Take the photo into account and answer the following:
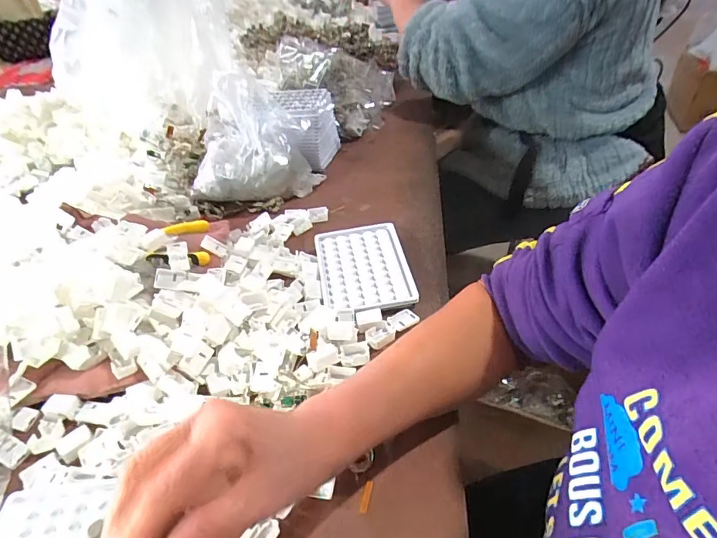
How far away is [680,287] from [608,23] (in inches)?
28.11

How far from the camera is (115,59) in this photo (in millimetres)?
745

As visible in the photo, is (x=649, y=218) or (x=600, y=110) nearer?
(x=649, y=218)

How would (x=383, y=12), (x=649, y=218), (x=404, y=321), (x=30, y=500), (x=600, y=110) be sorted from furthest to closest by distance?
(x=383, y=12) > (x=600, y=110) > (x=404, y=321) > (x=30, y=500) > (x=649, y=218)

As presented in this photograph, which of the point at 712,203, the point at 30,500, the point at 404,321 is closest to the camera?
the point at 712,203

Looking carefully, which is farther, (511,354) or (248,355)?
(248,355)

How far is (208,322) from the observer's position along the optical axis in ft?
1.368

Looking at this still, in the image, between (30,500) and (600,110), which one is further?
(600,110)

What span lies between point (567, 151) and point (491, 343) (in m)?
0.659

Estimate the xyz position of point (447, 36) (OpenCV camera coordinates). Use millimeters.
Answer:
(151, -393, 772)

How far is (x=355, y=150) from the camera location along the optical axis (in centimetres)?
74.8

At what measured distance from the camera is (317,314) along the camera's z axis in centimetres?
43.9

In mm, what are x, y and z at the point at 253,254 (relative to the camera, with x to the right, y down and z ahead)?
(-121, -16, 528)

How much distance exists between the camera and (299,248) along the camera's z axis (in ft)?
1.788

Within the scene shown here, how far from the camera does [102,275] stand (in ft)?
1.385

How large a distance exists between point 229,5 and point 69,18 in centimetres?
57.1

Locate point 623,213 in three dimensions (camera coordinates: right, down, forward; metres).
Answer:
(0.148, -0.031, 0.253)

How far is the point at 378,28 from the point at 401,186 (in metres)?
0.833

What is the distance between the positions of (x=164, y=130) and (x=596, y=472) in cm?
71.0

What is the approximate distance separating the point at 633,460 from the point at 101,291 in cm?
41.2

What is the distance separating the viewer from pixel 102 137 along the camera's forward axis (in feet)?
2.545

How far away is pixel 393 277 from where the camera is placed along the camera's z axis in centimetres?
48.7

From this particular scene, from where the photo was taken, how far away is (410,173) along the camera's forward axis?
67.9 cm
